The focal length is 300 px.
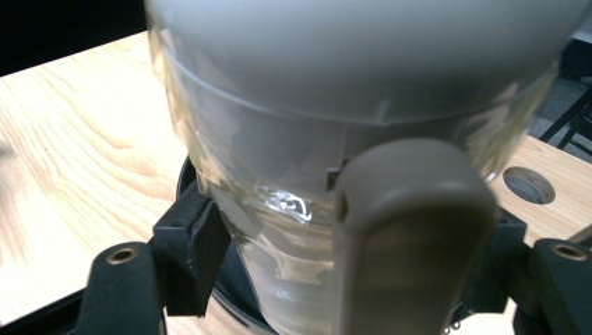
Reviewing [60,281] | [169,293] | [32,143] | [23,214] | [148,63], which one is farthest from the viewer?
[148,63]

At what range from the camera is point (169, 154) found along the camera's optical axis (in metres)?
0.312

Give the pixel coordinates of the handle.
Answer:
(408, 236)

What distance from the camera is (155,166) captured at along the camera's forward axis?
30.0cm

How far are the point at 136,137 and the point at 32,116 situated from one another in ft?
0.413

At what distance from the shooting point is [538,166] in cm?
33.4

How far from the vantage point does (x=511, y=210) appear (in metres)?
0.293

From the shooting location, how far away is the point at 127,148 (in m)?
0.313

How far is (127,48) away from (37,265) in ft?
1.070

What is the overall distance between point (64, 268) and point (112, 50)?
0.328 meters

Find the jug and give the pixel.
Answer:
(293, 231)

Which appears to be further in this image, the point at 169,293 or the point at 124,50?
the point at 124,50

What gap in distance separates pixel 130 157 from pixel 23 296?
0.457 feet

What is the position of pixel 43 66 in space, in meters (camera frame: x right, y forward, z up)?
(-0.332, 0.398, 0.133)

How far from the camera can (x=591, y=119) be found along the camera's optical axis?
2.662 ft

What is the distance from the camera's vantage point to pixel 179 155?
1.022ft

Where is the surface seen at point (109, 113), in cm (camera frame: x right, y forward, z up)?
(-21.3, 34.5, 6.1)

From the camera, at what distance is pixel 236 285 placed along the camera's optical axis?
22.7 centimetres

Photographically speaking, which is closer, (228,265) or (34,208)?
(228,265)
